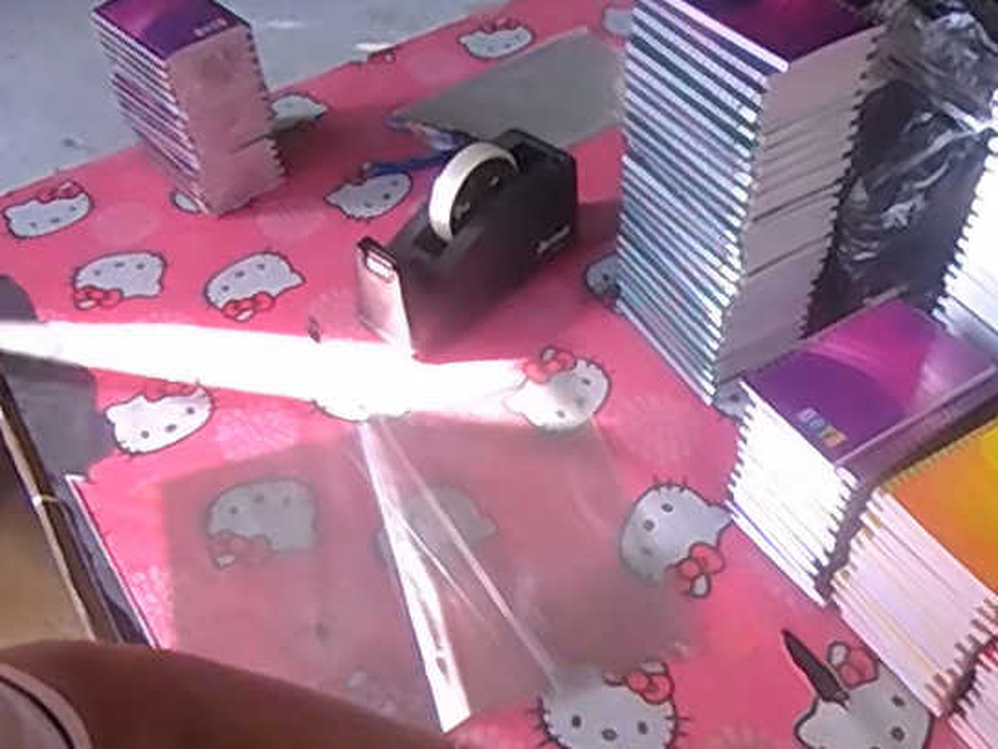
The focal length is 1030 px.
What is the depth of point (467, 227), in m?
0.803
